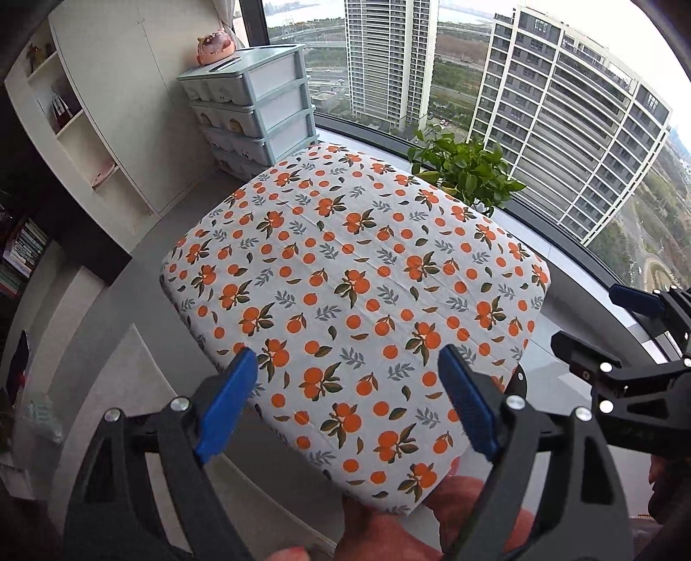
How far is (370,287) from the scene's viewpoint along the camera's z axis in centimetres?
41.1

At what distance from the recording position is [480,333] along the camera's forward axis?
36.7 centimetres

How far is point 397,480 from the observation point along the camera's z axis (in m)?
0.28

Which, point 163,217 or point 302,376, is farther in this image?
point 163,217

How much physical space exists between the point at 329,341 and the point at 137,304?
139.8 centimetres

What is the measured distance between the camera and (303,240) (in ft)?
1.51

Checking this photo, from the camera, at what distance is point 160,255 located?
1.29m

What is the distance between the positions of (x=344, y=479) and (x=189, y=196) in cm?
180.4

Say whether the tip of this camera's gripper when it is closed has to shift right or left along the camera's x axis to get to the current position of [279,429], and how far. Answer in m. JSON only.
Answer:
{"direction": "left", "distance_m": 0.095}

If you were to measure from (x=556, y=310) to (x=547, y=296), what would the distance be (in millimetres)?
85

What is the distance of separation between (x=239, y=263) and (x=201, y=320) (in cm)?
12.2

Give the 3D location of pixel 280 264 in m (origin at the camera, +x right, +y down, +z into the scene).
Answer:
(-0.113, -0.028, 0.442)

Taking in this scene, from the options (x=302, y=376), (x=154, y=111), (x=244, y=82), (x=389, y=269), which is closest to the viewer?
(x=302, y=376)

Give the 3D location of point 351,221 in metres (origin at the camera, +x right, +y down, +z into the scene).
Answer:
(0.008, -0.108, 0.474)

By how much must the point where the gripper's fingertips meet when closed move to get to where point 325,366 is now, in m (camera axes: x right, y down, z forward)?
(-0.030, 0.086, 0.228)

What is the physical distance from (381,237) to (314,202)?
15.0 centimetres

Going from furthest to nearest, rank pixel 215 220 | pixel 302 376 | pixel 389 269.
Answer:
pixel 215 220 > pixel 389 269 > pixel 302 376

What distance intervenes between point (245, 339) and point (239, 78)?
96.1 cm

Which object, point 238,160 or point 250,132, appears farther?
point 238,160

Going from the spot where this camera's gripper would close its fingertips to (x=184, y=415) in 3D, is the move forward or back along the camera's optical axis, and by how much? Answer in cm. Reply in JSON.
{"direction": "back", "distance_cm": 6.3}

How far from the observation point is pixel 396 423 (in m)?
0.32

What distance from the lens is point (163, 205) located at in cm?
139.5

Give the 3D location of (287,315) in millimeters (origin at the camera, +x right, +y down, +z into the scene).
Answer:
(-91, 53, 397)

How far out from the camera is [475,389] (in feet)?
0.28

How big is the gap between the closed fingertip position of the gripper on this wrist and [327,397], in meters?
0.24

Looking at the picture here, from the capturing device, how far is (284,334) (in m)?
0.38

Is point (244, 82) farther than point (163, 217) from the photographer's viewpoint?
No
